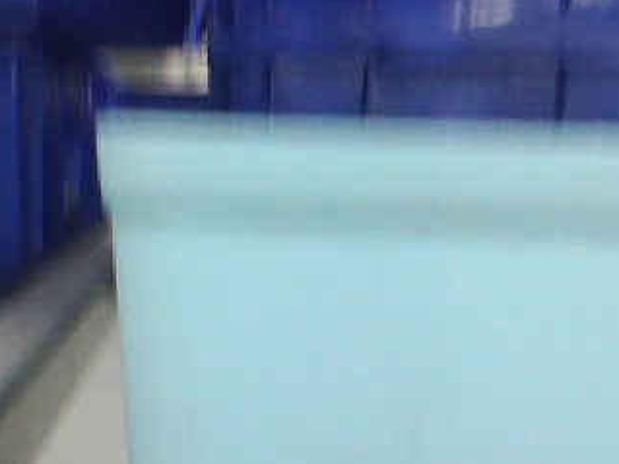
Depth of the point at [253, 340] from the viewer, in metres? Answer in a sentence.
The range from the camera to the point at [253, 340] is 0.24 m.
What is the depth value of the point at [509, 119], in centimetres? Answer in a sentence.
The estimated depth of the point at [509, 119] from the camera is 68 cm.
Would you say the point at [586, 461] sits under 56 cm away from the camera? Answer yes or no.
Yes
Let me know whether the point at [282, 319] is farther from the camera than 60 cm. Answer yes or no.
No
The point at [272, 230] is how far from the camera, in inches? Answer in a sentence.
The range from the camera to the point at [272, 230] is 9 in.
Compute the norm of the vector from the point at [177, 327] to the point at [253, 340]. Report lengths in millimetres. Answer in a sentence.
Measured in 3D, the distance from the point at [177, 327] to the point at [253, 340] is 20 mm.
